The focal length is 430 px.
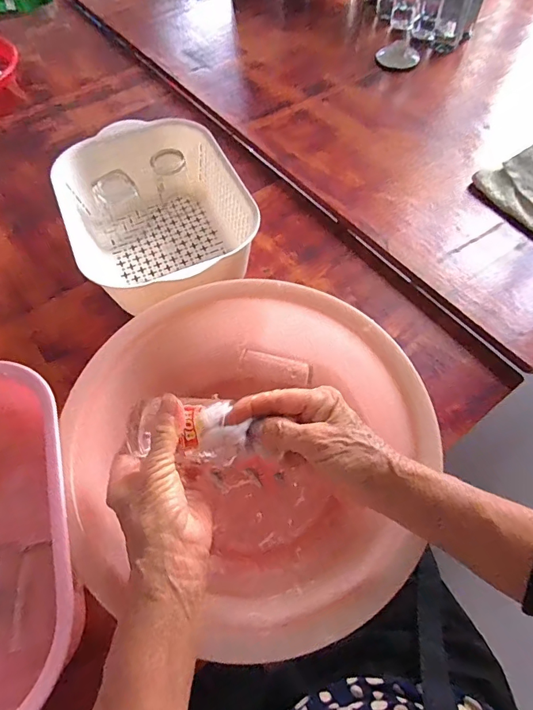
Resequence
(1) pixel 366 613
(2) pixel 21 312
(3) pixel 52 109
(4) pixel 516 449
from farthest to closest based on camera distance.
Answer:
(4) pixel 516 449
(3) pixel 52 109
(2) pixel 21 312
(1) pixel 366 613

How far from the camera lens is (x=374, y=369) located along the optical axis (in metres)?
0.426

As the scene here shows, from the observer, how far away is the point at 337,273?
589 mm

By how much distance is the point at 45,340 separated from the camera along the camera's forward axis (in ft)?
1.819

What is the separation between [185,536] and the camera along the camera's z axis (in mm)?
284

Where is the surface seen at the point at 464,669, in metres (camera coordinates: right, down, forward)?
(0.198, 0.315, 0.427)

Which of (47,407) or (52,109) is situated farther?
(52,109)

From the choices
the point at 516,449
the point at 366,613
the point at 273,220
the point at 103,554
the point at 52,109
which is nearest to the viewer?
the point at 366,613

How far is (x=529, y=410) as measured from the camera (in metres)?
1.360

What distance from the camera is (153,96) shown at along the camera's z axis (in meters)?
0.845

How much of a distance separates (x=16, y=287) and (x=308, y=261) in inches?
16.25

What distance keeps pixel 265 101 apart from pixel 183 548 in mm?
761

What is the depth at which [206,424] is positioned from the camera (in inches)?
12.53

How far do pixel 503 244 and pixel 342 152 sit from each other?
0.284 meters

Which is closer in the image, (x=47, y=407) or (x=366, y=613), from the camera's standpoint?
(x=366, y=613)

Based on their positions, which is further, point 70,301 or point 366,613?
point 70,301

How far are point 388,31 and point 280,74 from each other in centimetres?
31.2

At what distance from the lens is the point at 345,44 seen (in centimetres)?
92.9

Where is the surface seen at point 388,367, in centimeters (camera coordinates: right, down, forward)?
(11.8, 1.2, 41.1)

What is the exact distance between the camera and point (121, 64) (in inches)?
35.36

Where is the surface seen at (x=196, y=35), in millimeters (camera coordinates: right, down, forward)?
(-150, -686, 917)

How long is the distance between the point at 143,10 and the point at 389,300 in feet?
3.030

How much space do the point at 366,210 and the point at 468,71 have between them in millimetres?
440
